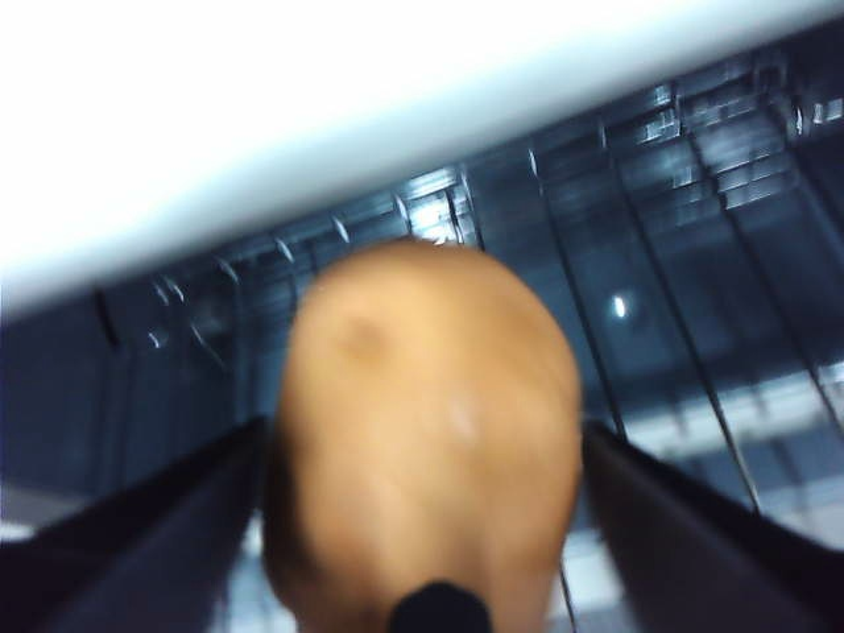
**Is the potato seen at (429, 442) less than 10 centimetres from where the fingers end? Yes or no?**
Yes.

